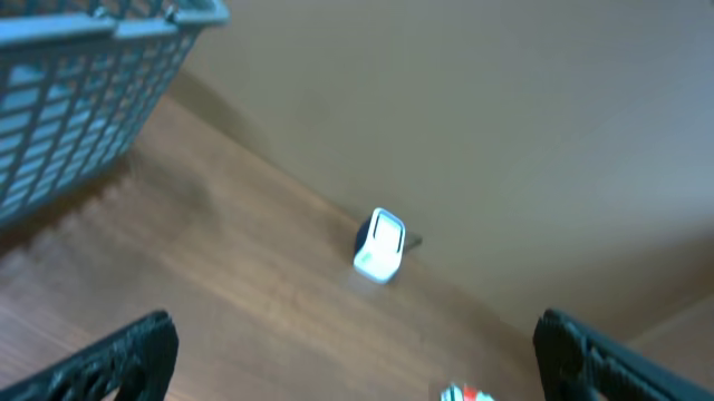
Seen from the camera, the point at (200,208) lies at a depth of 58.8 cm.
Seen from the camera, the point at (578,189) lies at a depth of 78.9 cm.
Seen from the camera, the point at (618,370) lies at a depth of 6.5 cm.
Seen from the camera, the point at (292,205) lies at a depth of 75.8 cm.
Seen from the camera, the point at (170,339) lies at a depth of 9.3 cm.
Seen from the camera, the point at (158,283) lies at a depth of 45.4 cm.
